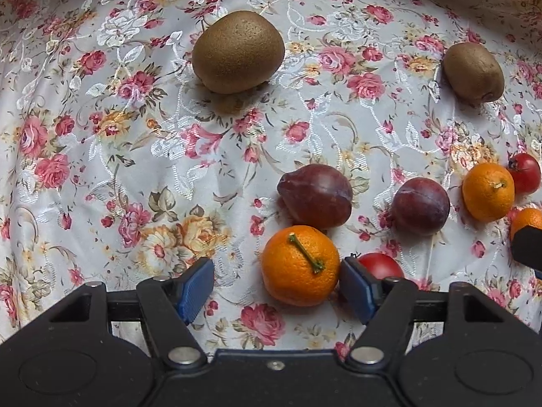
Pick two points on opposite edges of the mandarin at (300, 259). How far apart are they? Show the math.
Physical size ≈ 4.1 cm
Endpoints: (300, 225), (300, 306)
Size in pixels = 306 − 225 = 81 px
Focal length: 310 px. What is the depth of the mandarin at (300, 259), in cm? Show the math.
Depth = focal length × physical size ÷ size in pixels = 310 × 4.1 ÷ 81 = 15.7 cm
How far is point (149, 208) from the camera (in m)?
0.173
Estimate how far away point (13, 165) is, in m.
0.166
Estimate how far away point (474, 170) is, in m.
0.186
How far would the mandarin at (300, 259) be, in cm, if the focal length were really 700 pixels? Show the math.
Depth = focal length × physical size ÷ size in pixels = 700 × 4.1 ÷ 81 = 35.4 cm
